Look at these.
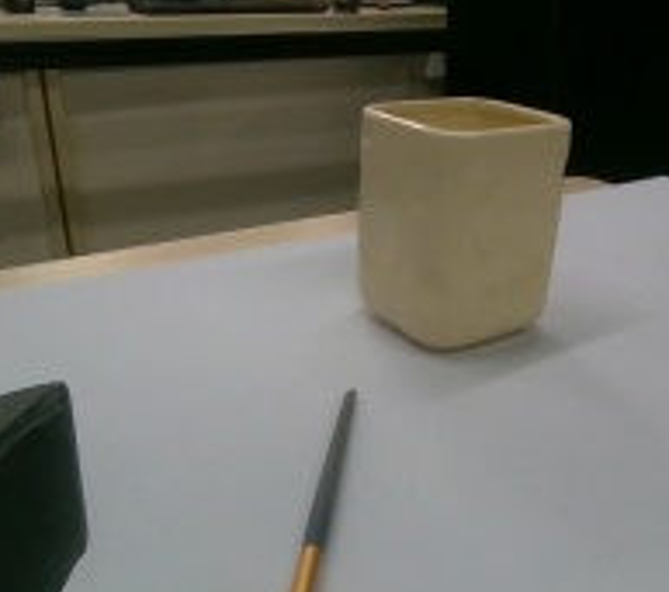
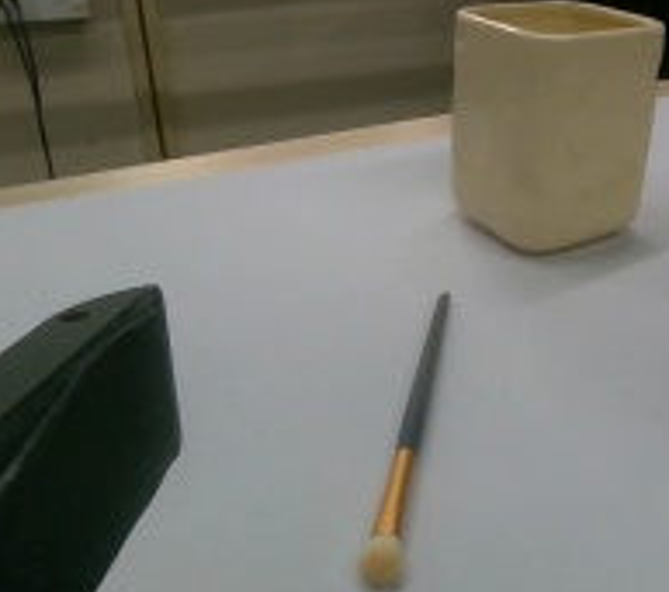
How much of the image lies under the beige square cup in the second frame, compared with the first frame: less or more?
more
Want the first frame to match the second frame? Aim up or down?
down
